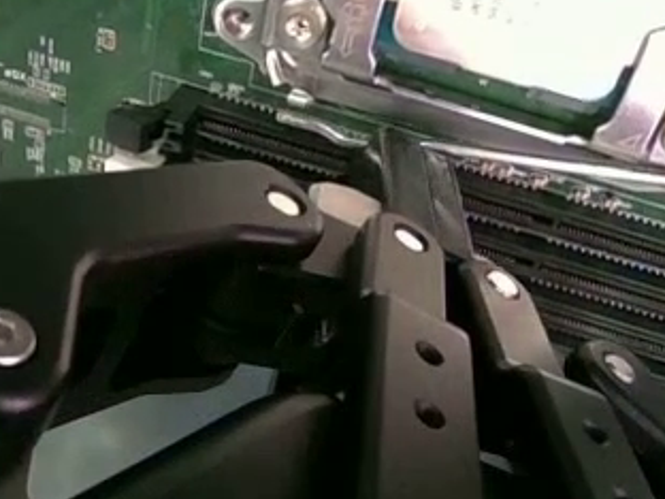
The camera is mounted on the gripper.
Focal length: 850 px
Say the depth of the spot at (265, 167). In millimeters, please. Approx. 120 mm.
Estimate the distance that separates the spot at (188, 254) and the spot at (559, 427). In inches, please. Approx. 1.8 in.
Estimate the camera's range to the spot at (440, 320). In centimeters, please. Approx. 10.6 cm.
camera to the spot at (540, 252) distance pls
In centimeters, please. Approx. 16.8 cm.
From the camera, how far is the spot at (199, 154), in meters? Approx. 0.167 m.
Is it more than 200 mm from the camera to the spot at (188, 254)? Nope.
